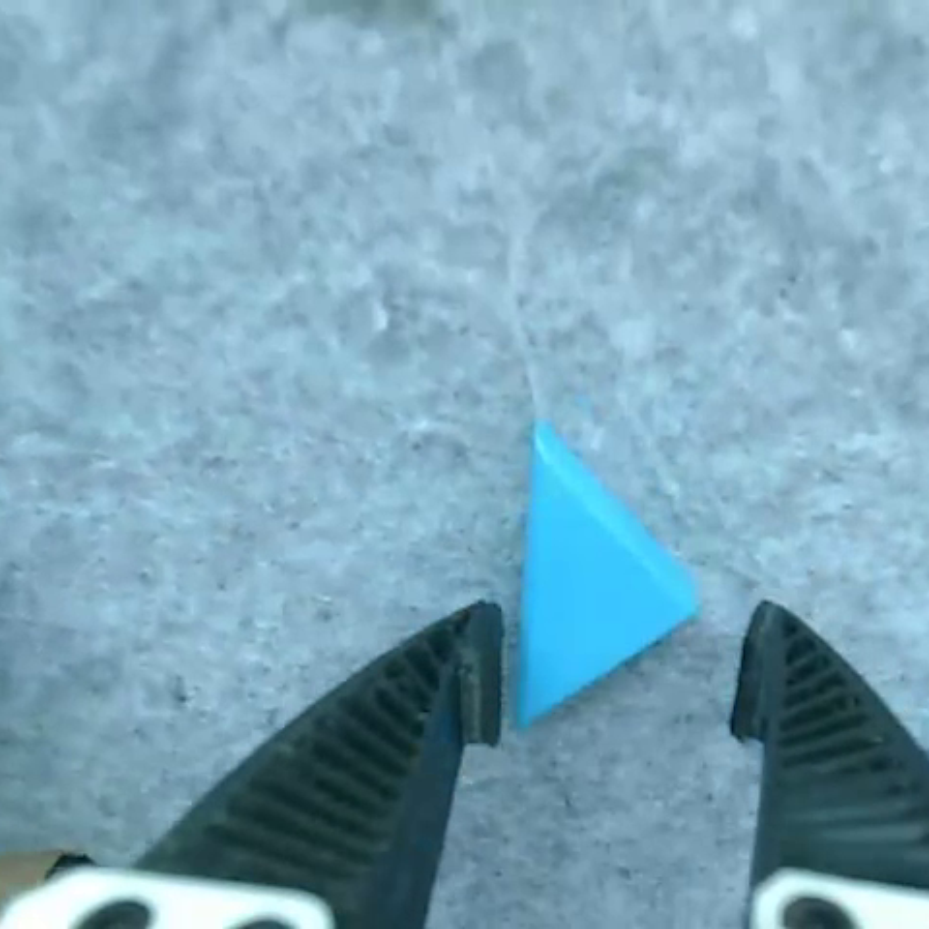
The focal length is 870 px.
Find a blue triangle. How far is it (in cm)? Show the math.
Location: (606, 591)
Opposite edges: (523, 573), (691, 583)
Span in the image = √((691 - 523)² + (583 - 573)²) = 168 px
Real span ≈ 2.4 cm
Distance from the camera = focal length × real span / span in the image = 870 × 2.4 / 168 = 12.4 cm
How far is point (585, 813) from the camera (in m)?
0.147
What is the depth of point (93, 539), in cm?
13.0
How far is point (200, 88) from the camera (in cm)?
10.6
